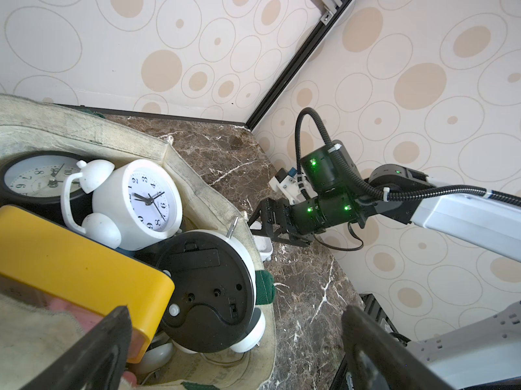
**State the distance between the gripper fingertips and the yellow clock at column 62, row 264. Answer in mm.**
I'd put it at 131 mm.

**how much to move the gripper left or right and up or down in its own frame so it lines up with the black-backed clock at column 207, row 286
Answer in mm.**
Shift 30 mm to the left and 91 mm down.

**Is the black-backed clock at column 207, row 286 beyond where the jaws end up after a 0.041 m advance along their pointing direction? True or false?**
True

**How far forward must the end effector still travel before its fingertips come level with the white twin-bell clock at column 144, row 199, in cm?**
14.0 cm forward.

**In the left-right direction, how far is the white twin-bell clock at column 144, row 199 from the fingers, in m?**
0.097 m to the left, approximately.

